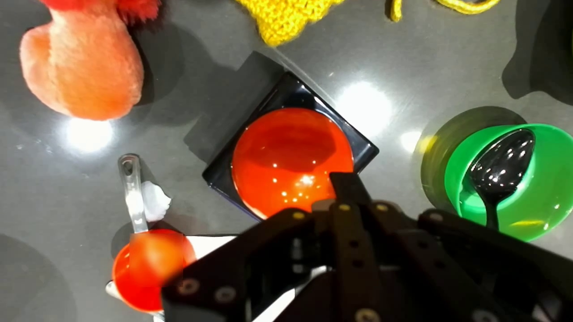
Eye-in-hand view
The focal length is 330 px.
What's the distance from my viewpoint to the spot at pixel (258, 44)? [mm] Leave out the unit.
297
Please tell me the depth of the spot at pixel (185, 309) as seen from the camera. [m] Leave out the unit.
0.078
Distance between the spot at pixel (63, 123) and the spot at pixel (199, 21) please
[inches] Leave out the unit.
6.3
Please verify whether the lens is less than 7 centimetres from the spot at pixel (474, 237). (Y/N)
N
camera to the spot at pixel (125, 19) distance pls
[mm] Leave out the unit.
262
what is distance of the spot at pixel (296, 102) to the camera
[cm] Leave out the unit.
24.3
